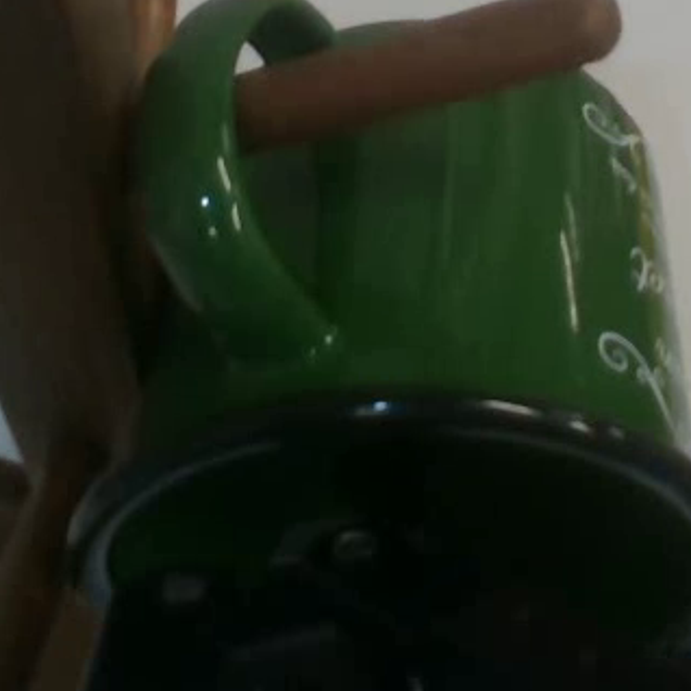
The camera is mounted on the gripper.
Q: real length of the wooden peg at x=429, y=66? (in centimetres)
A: 4.5 cm
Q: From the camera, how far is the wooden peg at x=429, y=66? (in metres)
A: 0.148 m
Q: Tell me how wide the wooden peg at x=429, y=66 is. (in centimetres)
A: 1.0 cm
